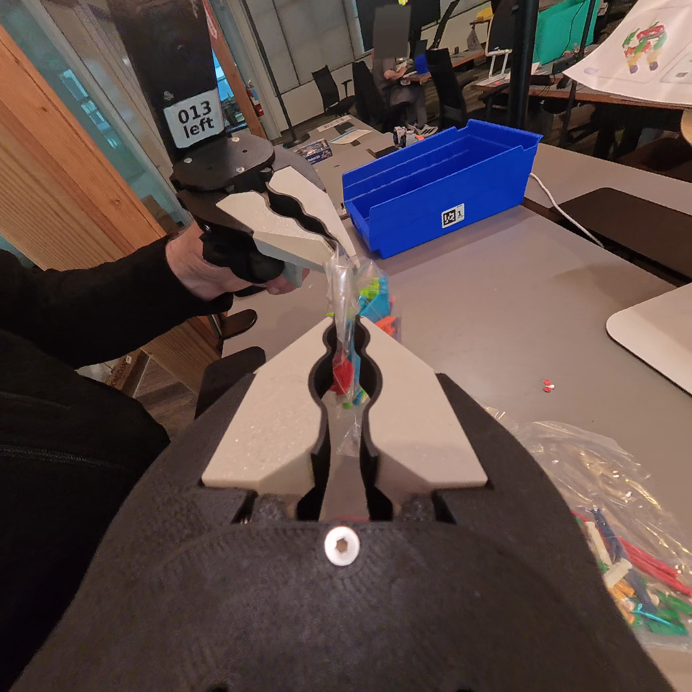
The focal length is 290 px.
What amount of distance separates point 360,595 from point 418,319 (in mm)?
387

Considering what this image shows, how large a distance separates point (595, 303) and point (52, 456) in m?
0.538

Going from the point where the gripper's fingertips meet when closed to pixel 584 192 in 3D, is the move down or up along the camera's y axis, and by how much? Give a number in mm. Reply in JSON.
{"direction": "up", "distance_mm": 242}

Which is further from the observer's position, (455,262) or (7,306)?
(455,262)

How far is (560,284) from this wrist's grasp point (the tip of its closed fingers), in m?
0.359

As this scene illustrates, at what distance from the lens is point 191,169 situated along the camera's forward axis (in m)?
0.202

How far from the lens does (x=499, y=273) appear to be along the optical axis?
42.2 cm

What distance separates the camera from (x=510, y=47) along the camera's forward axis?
2188mm

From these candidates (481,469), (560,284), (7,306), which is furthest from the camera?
(560,284)

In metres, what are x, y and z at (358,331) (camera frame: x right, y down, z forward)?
(0.005, -0.006, 0.123)

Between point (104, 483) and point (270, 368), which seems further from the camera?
point (104, 483)

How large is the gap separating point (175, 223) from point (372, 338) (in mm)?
4671

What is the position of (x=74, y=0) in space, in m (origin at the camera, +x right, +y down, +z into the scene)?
(-2.983, -3.790, 3.188)

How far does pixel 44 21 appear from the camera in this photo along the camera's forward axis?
2.657 meters

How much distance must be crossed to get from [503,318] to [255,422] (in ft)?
1.211

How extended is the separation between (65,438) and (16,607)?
0.103 metres

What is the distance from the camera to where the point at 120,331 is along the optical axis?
32.7 centimetres

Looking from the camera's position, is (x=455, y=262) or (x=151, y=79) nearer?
(x=151, y=79)

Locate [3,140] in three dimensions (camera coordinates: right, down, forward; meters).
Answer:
(-0.507, -0.305, 0.429)

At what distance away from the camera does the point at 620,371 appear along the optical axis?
28.2cm

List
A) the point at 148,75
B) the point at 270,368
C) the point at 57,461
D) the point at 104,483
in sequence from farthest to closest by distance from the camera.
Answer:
the point at 104,483
the point at 57,461
the point at 148,75
the point at 270,368

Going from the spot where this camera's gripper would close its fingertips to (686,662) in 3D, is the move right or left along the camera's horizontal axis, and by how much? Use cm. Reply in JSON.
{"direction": "right", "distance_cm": 19.4}

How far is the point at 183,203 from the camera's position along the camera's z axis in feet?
0.633

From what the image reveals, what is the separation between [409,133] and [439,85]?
210.8 centimetres

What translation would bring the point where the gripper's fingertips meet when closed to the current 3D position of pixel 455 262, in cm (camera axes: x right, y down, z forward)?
(17.6, -12.0, 31.5)

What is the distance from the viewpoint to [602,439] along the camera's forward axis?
24.7cm

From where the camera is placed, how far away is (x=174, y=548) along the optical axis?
5.2 centimetres
